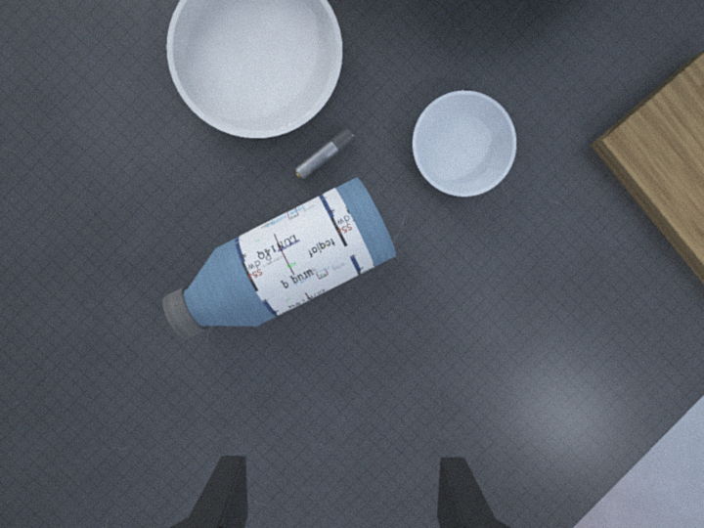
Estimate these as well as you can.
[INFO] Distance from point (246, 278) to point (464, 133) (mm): 175
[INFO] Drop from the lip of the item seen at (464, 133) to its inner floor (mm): 15
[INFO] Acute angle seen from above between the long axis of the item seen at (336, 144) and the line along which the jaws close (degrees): 39
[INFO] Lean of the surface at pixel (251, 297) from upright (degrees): 70
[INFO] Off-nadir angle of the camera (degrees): 3
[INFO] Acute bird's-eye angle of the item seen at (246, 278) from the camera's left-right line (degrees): 27
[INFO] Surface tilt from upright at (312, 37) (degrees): 90
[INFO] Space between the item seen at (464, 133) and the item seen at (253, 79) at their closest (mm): 57
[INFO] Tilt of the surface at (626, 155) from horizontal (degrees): 0
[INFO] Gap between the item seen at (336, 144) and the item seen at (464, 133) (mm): 39
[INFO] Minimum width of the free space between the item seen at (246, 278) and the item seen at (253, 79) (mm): 46
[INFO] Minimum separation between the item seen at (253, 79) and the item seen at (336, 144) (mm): 19
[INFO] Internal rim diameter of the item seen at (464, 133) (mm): 64
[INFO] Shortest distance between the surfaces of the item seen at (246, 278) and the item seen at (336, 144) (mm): 21
